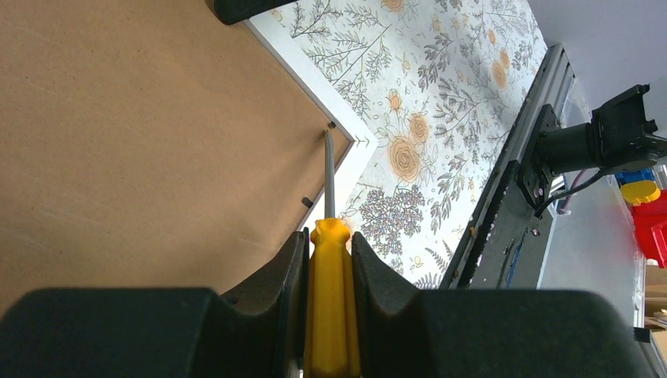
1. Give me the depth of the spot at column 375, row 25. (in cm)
31.2 centimetres
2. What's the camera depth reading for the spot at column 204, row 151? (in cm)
17.6 centimetres
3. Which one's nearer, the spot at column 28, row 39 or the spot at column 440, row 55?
The spot at column 28, row 39
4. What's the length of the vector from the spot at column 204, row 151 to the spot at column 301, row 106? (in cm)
7.4 centimetres
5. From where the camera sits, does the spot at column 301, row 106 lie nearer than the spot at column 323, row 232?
No
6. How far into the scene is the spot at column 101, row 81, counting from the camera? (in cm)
15.2 centimetres
